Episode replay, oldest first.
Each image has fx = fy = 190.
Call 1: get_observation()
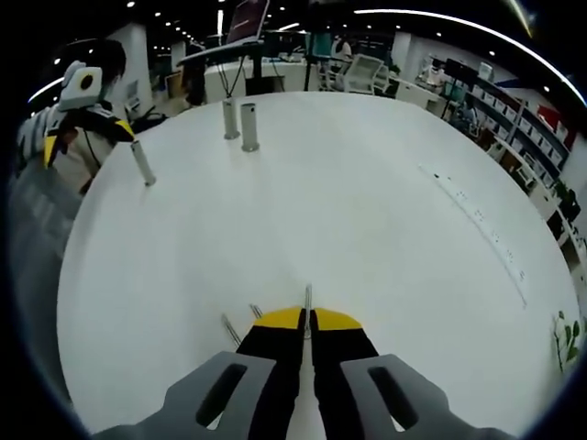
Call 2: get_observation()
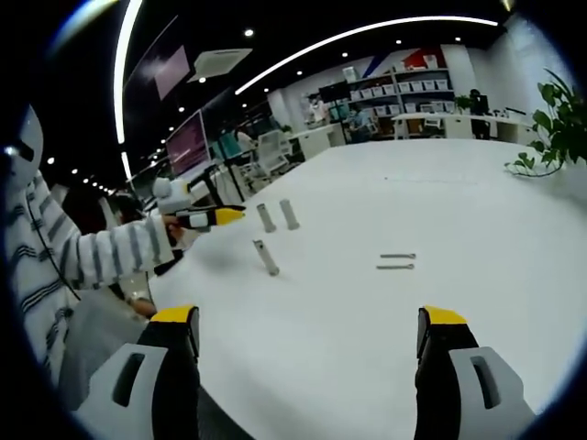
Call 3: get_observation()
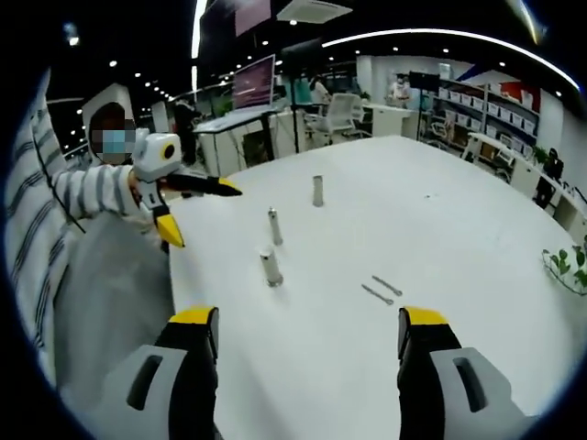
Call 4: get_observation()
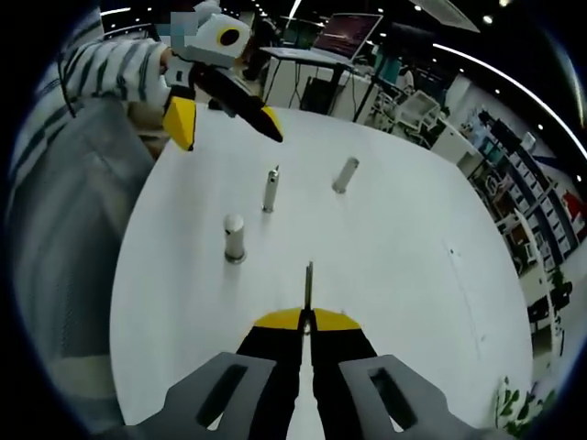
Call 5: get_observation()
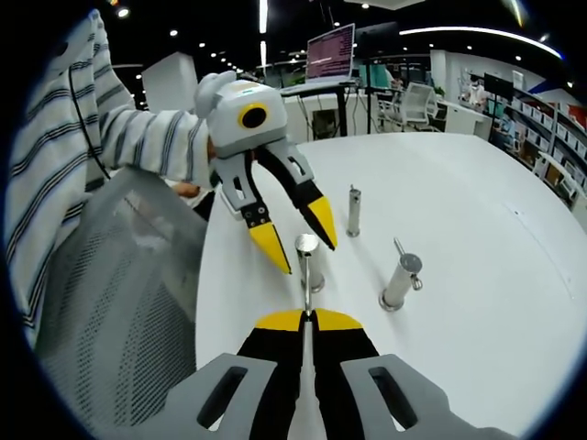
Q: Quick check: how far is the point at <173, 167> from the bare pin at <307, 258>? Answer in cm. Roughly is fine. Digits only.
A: 23
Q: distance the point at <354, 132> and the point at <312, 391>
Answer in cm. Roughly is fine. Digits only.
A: 220
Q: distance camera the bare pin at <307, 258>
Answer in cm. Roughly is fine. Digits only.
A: 15
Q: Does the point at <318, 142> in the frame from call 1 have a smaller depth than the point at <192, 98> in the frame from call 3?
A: Yes
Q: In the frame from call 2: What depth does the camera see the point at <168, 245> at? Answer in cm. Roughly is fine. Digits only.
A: 31
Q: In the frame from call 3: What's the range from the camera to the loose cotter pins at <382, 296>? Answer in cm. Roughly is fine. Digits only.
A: 24
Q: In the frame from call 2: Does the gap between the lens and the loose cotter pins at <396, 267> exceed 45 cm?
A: No
